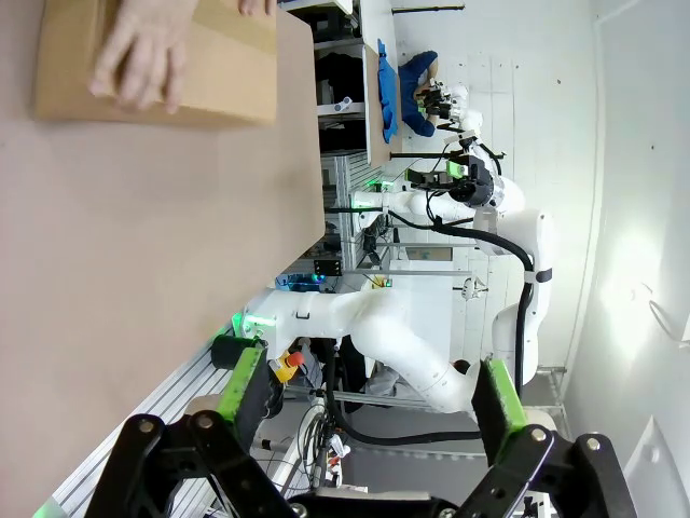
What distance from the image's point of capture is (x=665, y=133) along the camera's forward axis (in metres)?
1.96

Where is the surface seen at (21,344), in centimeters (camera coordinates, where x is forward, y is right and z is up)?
(27.4, -30.7, -7.6)

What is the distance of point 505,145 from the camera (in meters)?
3.15

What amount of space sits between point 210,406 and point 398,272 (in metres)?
1.90

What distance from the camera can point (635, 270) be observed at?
2458 mm

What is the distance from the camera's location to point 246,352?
0.13m

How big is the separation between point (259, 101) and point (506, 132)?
3161 mm

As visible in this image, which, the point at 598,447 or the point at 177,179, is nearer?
the point at 598,447

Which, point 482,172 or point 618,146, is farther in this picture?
point 618,146

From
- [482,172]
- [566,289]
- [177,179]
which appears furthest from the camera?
[566,289]

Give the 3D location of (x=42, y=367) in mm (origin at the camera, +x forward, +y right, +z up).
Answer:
(297, -301, -102)

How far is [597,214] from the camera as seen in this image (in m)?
3.06

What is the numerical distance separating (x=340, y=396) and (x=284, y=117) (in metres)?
0.81

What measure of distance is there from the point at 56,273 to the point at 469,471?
10.385 feet

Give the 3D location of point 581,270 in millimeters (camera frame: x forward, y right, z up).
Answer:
(3243, 2234, -52)

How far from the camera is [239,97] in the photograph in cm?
46.1

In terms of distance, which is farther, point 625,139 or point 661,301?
point 625,139

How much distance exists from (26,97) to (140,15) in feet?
0.46

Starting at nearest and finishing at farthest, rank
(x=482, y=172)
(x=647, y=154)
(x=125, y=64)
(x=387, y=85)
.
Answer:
1. (x=125, y=64)
2. (x=482, y=172)
3. (x=387, y=85)
4. (x=647, y=154)

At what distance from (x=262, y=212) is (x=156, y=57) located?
18.78 inches

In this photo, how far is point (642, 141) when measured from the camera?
7.475 ft

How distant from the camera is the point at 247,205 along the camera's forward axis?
0.70 metres

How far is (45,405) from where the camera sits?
0.29 m
